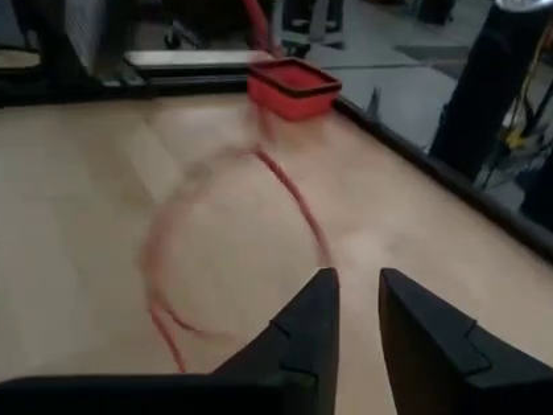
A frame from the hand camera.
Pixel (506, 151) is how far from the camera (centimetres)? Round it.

237 cm

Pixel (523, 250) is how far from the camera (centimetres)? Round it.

46 cm

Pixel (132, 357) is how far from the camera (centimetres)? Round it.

30 cm

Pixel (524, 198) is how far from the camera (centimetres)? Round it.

202 cm

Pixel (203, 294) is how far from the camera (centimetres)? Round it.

35 cm

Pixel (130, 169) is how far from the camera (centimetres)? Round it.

47 cm

